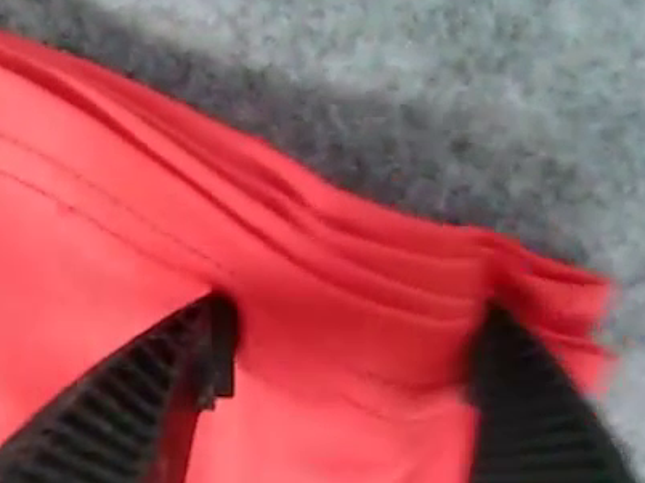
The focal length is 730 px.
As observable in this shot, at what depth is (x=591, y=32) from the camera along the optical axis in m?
0.102

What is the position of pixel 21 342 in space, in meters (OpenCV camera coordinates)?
(-0.059, 0.020, 0.140)

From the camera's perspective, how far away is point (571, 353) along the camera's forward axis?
0.381 feet

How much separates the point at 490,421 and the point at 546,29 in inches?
2.13

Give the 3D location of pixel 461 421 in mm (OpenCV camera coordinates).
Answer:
(22, 29, 120)

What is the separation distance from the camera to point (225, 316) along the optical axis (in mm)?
125

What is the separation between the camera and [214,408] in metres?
0.123

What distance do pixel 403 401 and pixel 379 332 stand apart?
1.3 centimetres

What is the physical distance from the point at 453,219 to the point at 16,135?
7.7 cm

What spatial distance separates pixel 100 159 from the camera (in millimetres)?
124

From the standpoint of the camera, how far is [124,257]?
130 millimetres

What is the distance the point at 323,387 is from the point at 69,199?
0.183 ft

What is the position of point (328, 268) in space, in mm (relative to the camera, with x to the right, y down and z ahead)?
(1, 4, 118)

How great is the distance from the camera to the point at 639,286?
0.113 metres

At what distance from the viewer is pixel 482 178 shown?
0.113m

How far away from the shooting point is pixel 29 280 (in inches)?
5.37

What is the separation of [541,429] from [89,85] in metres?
0.087
